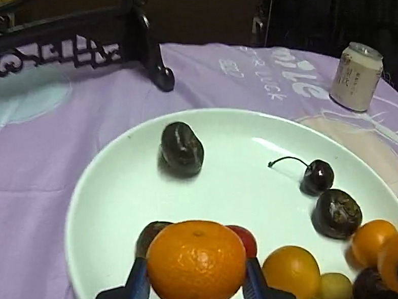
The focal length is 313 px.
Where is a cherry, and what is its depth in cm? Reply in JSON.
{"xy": [316, 176], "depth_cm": 24.9}
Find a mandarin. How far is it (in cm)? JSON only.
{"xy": [197, 265], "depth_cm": 10.4}
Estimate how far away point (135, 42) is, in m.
0.39
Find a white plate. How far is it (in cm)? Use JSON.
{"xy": [113, 187], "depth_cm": 22.4}
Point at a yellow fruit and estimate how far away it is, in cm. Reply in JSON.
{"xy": [334, 288], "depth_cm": 17.2}
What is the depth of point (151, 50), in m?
0.38
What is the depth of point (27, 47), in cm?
31.8
